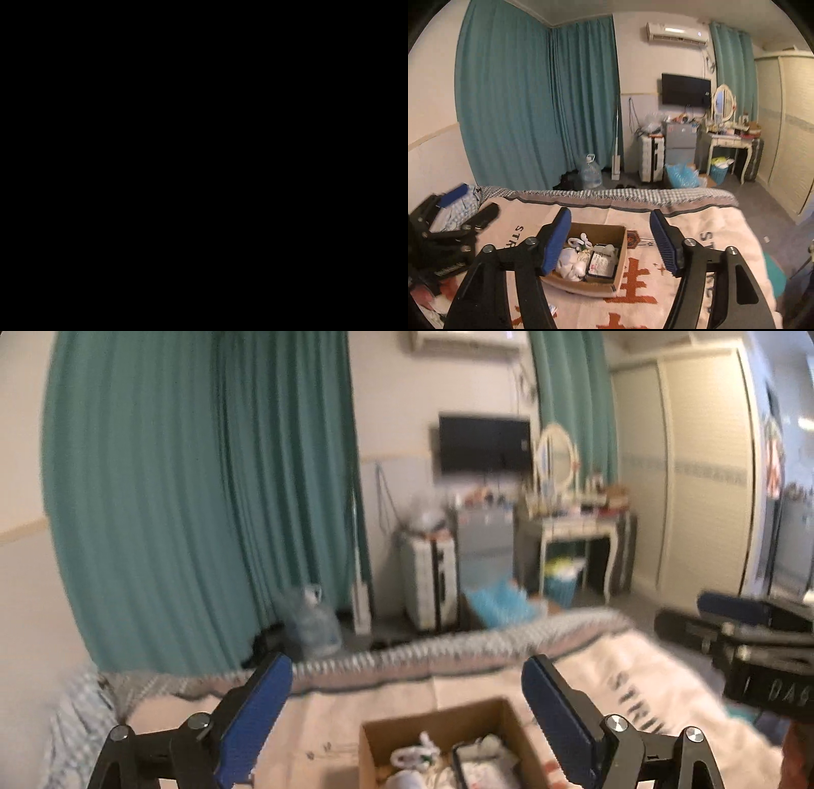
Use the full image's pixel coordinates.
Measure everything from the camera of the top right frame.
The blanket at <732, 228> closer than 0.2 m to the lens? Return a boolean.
false
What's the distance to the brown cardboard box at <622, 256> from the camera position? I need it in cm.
about 34 cm
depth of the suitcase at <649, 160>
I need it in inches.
about 72 in
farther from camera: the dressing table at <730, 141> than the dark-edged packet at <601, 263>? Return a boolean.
true
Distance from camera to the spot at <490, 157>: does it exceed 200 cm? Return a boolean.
false
